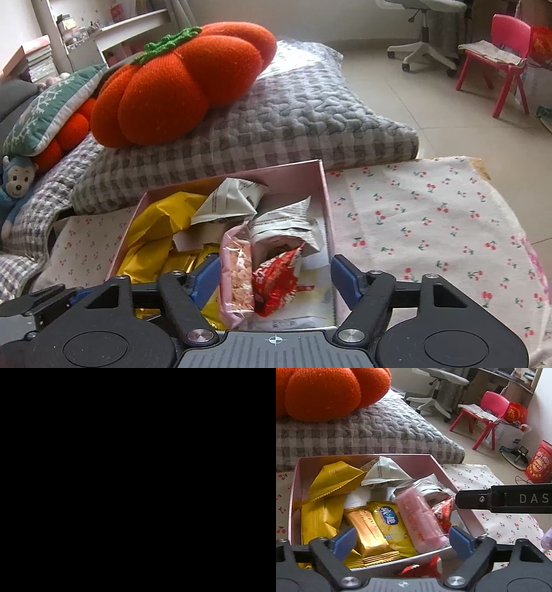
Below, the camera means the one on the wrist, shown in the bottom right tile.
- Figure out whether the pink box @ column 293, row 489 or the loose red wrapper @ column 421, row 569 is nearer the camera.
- the loose red wrapper
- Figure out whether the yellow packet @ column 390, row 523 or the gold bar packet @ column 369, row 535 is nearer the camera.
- the gold bar packet
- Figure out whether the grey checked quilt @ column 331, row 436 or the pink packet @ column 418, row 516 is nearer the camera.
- the pink packet
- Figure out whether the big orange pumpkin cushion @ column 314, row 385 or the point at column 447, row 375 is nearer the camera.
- the big orange pumpkin cushion @ column 314, row 385
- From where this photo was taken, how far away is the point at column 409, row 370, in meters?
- about 1.946 m
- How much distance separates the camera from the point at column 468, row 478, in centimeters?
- about 42.0 cm
